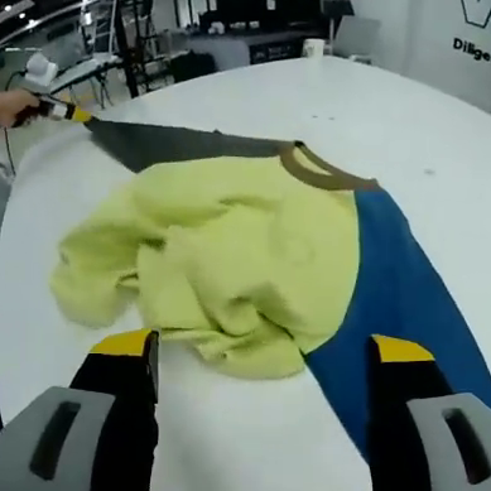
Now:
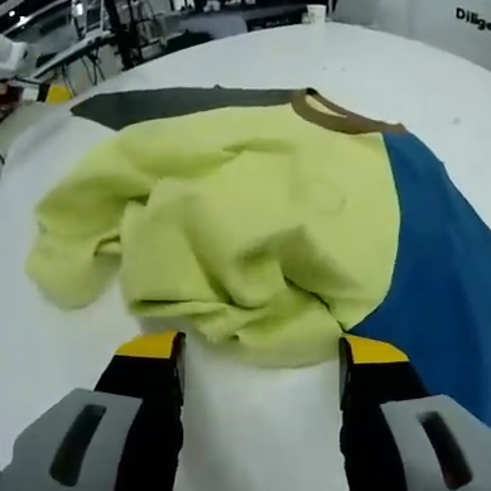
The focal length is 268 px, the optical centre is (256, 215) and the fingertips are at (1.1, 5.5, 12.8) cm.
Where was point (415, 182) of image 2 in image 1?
[377, 238]
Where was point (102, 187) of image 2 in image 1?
[120, 231]
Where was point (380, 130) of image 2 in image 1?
[353, 188]
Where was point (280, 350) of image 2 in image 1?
[257, 366]
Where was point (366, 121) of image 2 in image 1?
[344, 177]
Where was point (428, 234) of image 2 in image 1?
[381, 283]
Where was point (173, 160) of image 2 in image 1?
[178, 211]
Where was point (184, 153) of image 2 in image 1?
[188, 205]
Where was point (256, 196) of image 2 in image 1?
[244, 246]
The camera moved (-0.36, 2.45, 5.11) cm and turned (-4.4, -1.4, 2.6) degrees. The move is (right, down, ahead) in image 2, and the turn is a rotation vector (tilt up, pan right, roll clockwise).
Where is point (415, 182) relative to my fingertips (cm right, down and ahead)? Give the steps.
In image 1: (377, 238)
Lens distortion: too large to triangulate
Estimated depth ~ 18.8 cm
Right of the camera ~ 12.8 cm
Down from the camera ~ -2.6 cm
Offset = (right, down, depth) - fingertips = (12.8, -2.6, 18.8) - (1.1, 5.5, 12.8) = (11.7, -8.1, 6.0) cm
Between the fingers? no
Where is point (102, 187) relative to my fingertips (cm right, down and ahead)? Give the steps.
In image 1: (120, 231)
Lens distortion: too large to triangulate
Estimated depth ~ 17.0 cm
Right of the camera ~ -11.1 cm
Down from the camera ~ -2.0 cm
Offset = (right, down, depth) - fingertips = (-11.1, -2.0, 17.0) - (1.1, 5.5, 12.8) = (-12.2, -7.5, 4.2) cm
Between the fingers? no
